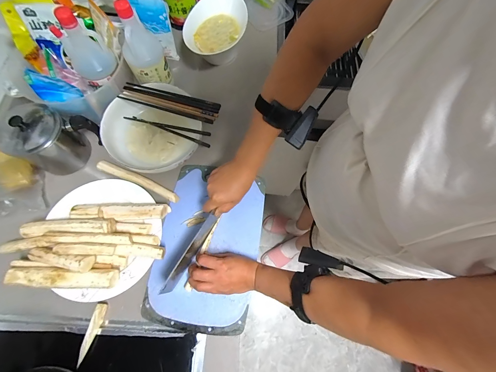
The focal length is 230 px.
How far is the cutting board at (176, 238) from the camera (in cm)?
50.4
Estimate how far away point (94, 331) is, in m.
0.42
